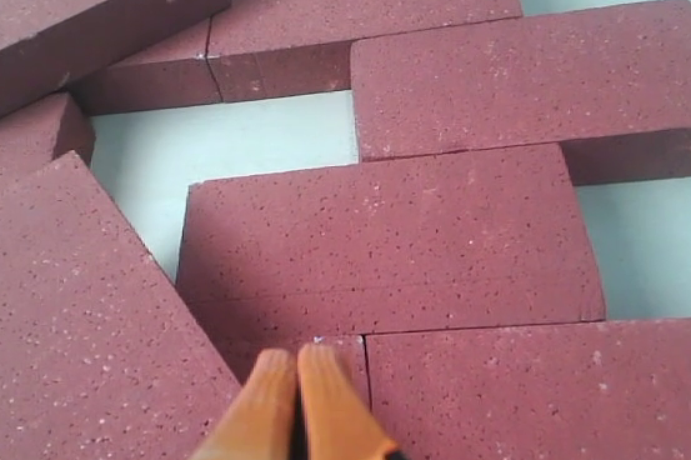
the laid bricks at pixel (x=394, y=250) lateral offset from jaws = Right by 56 millimetres
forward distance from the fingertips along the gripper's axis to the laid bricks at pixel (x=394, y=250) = 225 millimetres
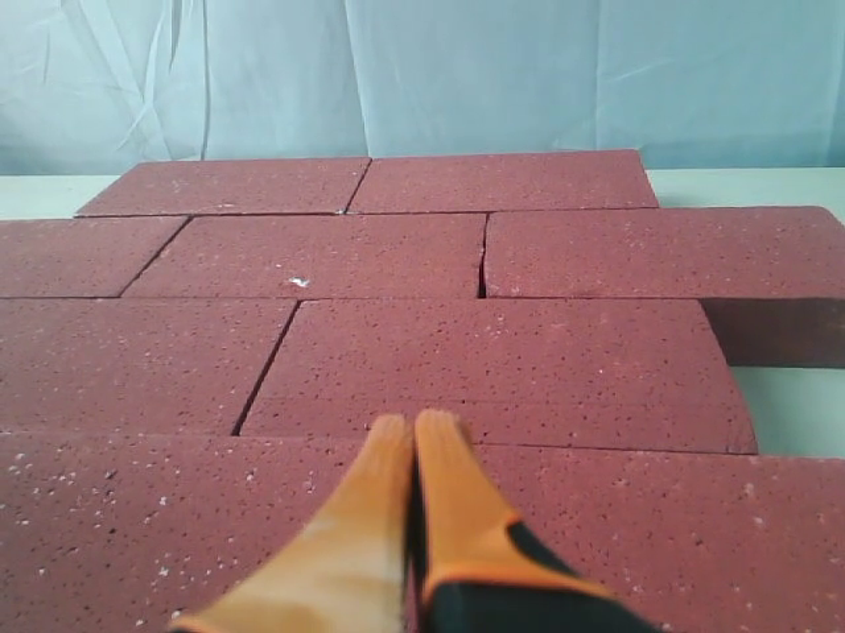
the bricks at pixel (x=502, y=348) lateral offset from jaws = Right by 47 millimetres
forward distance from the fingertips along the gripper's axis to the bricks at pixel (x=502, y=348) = 215 millimetres
